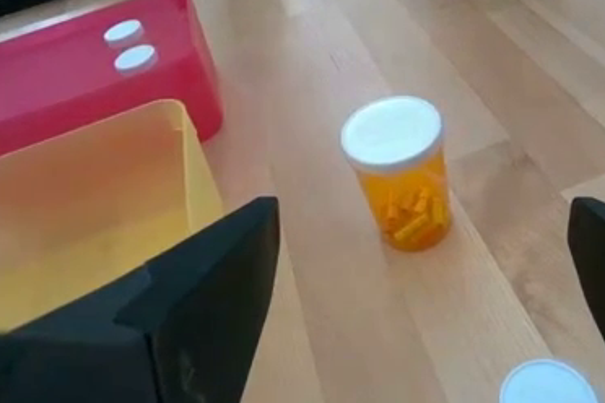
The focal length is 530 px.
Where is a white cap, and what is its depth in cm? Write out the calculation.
Location: (547, 392)
Edges: (501, 391), (594, 391)
Size in the image = 594 − 501 = 93 px
Actual size ≈ 2.4 cm
Depth = focal length × actual size ÷ size in the image = 530 × 2.4 ÷ 93 = 13.7 cm
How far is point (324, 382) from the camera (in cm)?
21.9
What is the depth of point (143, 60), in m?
0.332
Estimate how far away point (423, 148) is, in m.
0.219
